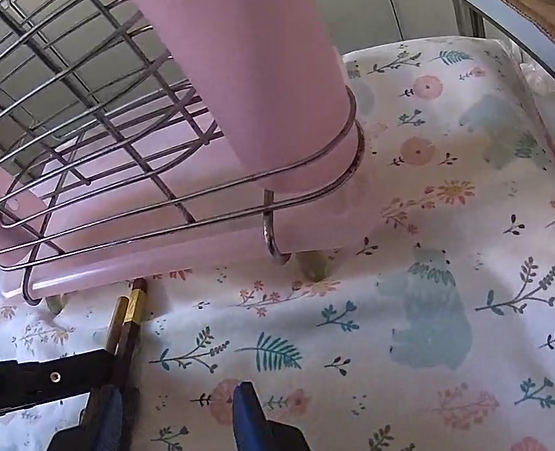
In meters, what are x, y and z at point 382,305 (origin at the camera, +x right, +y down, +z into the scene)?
(0.048, 0.034, 0.174)

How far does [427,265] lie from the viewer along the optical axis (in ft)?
0.591

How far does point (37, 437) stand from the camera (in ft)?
0.596

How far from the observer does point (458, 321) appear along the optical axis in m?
0.158

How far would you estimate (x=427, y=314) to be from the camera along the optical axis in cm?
16.5

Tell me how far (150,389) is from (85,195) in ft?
0.457

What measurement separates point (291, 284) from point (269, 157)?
0.071 meters

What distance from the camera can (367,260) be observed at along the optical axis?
0.195 m

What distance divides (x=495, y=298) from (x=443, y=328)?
2.9 cm

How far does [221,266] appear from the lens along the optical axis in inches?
8.51

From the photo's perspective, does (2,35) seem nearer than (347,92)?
No

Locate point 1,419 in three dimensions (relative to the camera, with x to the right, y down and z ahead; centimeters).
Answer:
(-18.3, 12.8, 19.8)

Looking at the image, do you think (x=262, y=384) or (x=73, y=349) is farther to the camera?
(x=73, y=349)

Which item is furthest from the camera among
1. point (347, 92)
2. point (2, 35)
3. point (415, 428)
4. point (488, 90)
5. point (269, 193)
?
point (2, 35)

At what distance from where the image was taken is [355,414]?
0.147 meters

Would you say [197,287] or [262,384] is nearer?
[262,384]

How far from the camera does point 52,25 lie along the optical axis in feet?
2.535

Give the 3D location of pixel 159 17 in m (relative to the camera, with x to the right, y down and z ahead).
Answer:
(-0.033, -0.069, 0.113)

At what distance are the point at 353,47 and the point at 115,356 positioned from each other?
0.928 m

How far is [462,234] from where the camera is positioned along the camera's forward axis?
7.05 inches

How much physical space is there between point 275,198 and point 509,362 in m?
0.127

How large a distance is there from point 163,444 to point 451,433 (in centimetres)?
12.9

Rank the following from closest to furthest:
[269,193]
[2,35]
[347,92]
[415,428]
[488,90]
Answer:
[415,428]
[347,92]
[269,193]
[488,90]
[2,35]
